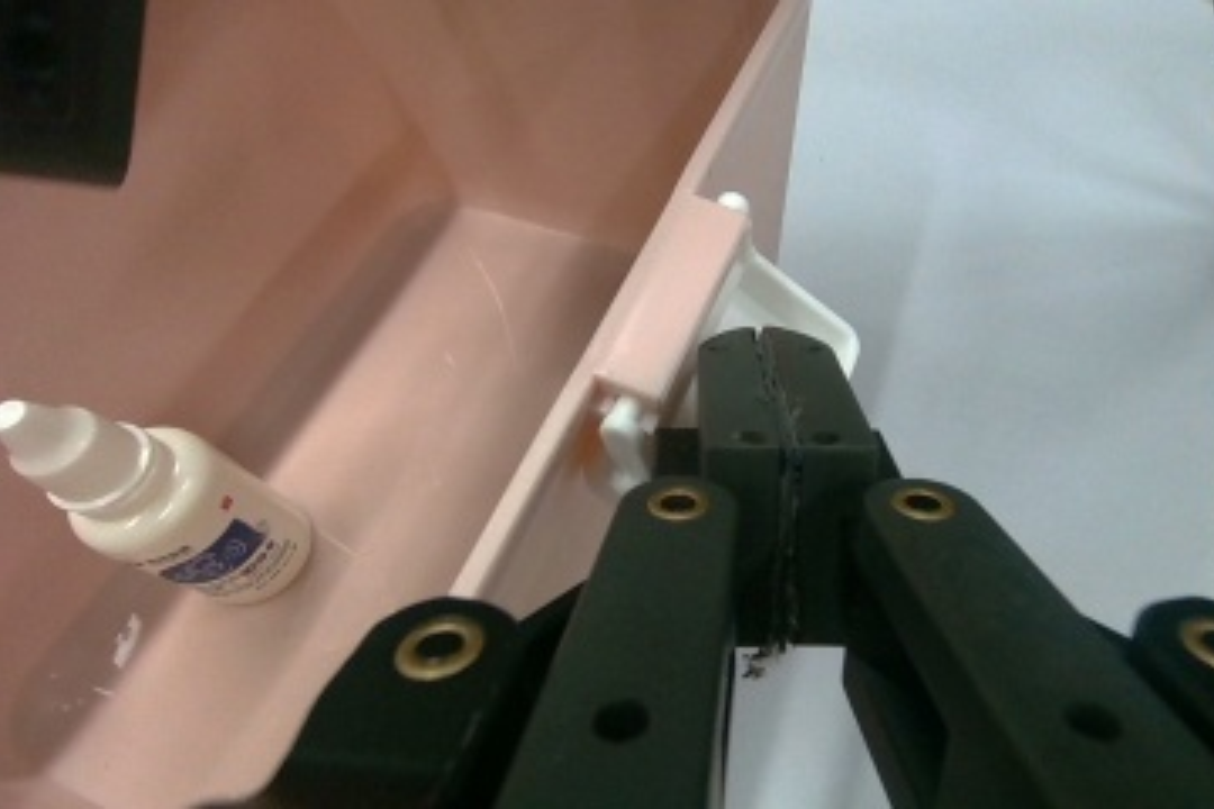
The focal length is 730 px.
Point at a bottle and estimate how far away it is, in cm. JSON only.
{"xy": [166, 507], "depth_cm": 15.8}
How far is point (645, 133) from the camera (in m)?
0.215
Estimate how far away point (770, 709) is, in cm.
18.7
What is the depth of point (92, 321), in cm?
18.4
